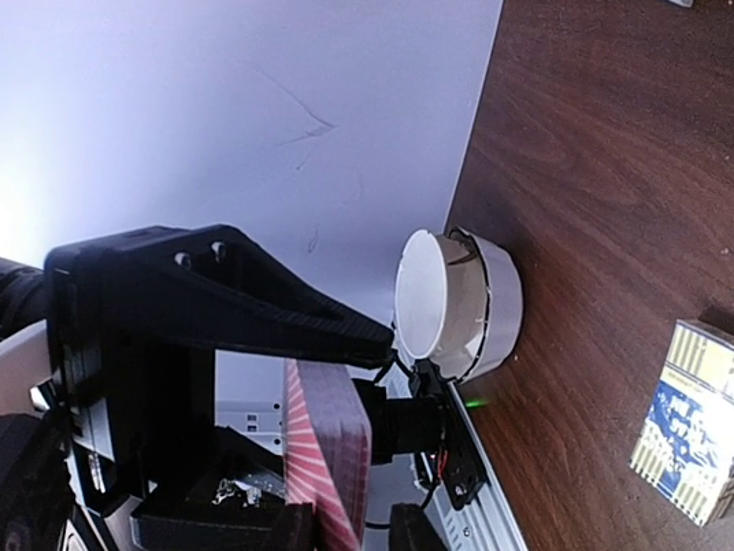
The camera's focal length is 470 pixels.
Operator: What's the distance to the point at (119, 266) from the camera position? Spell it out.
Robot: Four inches.
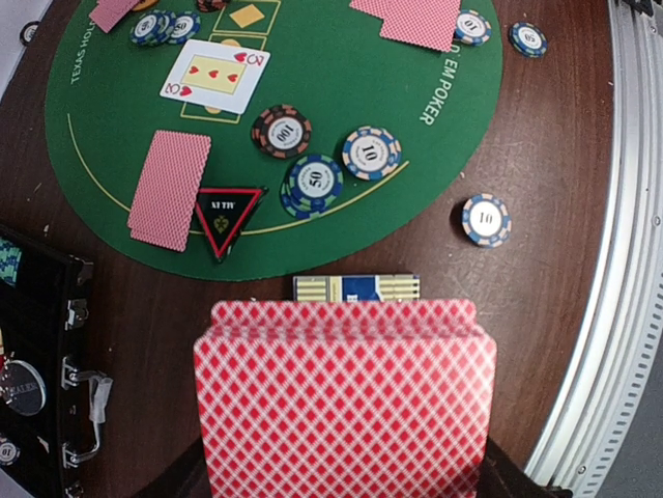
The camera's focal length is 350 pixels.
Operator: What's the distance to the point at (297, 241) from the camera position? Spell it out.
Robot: Ten inches.
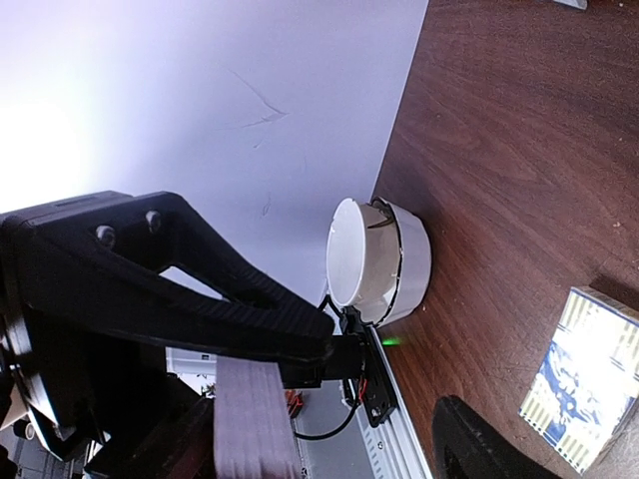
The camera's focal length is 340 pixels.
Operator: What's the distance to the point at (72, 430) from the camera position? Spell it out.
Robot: Four inches.
